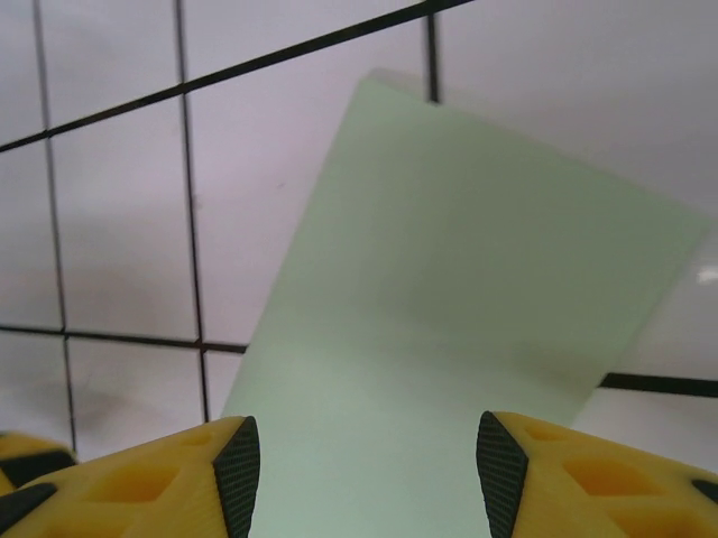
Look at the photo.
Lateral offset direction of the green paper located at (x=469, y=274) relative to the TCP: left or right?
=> right
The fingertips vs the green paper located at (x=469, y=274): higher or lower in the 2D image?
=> lower
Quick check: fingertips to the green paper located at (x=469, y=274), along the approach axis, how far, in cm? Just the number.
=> 4.0
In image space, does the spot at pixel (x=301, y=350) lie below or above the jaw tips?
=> above
